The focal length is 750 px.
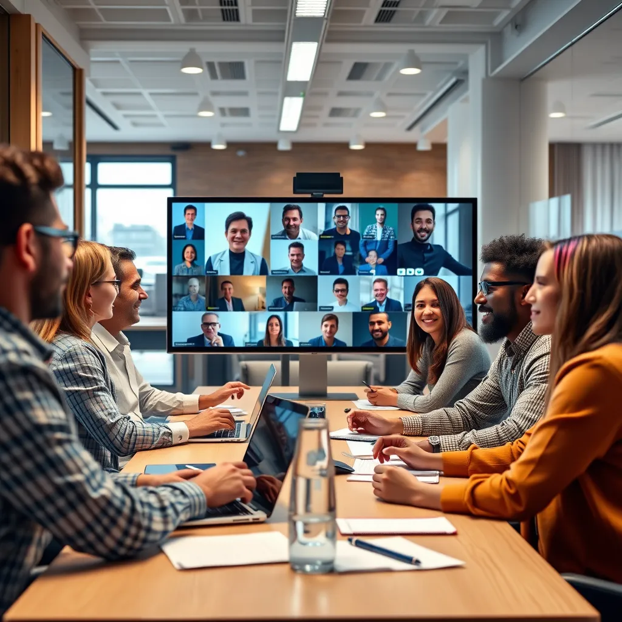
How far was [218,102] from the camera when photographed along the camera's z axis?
7.54 m

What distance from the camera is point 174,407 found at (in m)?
2.74

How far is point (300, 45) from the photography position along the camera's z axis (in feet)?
15.9

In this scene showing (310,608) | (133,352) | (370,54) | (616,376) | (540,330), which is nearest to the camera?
(310,608)

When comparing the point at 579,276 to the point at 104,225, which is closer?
the point at 579,276

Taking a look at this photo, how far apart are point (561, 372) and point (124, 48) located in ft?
16.3

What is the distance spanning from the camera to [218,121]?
8445mm

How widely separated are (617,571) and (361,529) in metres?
0.49

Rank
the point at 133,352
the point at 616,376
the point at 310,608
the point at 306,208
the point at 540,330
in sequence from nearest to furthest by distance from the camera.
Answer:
the point at 310,608
the point at 616,376
the point at 540,330
the point at 306,208
the point at 133,352

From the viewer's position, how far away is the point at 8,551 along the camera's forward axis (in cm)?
105

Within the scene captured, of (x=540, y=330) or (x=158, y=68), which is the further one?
(x=158, y=68)

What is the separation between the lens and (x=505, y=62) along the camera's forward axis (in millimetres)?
5184

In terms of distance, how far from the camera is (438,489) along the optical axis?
145 centimetres

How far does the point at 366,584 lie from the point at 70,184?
444 centimetres

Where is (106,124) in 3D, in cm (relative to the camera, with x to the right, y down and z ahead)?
(-236, -215, 866)

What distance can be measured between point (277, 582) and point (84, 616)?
260 mm

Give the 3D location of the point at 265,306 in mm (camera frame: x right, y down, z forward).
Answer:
(-181, -18, 2963)

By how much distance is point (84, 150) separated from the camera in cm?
523

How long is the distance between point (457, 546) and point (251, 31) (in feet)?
15.8

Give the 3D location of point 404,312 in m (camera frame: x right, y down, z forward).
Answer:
(0.37, 0.01, 2.98)

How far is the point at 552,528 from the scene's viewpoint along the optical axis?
1460 mm

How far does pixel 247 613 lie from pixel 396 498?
58 cm

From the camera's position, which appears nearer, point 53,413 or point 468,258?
point 53,413
